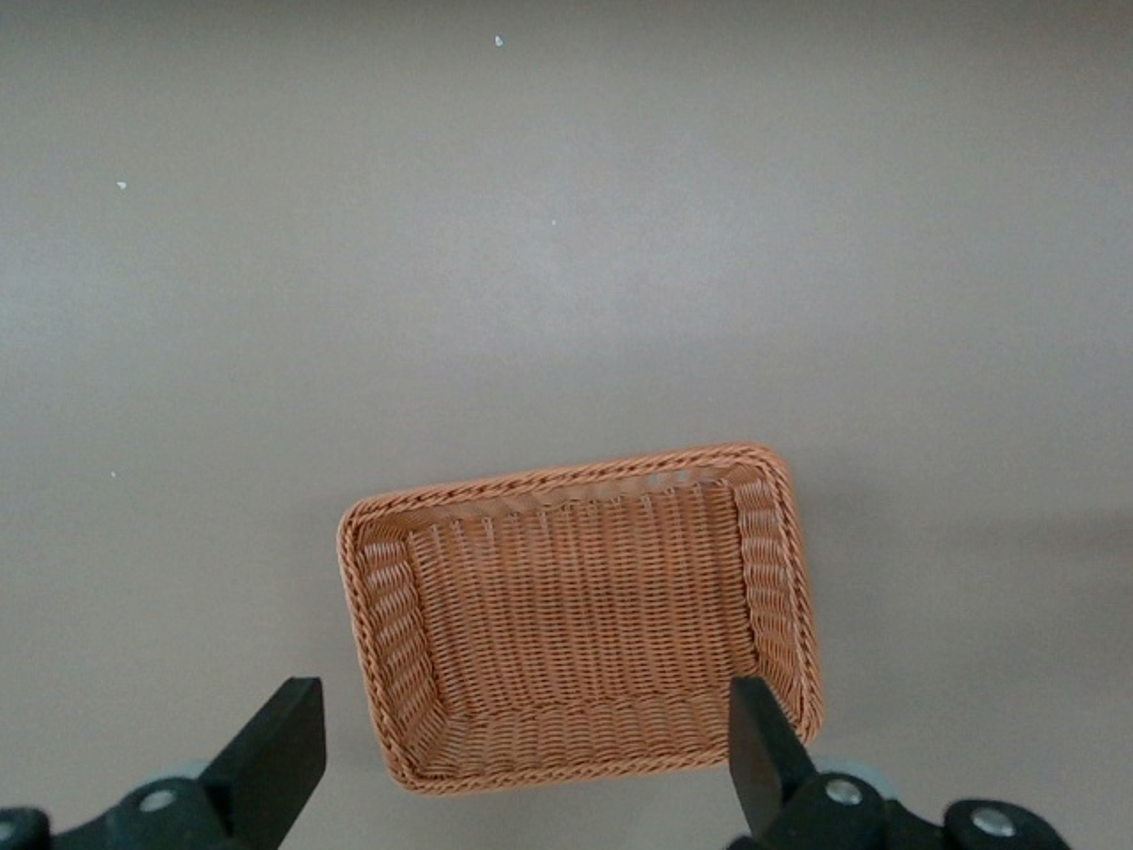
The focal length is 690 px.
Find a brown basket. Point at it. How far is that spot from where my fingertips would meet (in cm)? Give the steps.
Where the fingertips would meet: at (528, 692), depth: about 16.4 cm
Brown basket: at (560, 620), depth: about 57.1 cm
Ahead = object depth - fingertip depth = 57.1 - 16.4 = 40.7 cm
Right of the fingertips: about 0.1 cm
Down from the fingertips: about 9.4 cm
Straight-line distance = sqrt(ahead^2 + right^2 + down^2) = sqrt(40.7^2 + 0.1^2 + 9.4^2) = 41.8 cm
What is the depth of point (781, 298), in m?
0.54
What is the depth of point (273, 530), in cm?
58.6
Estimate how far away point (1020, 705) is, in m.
0.56
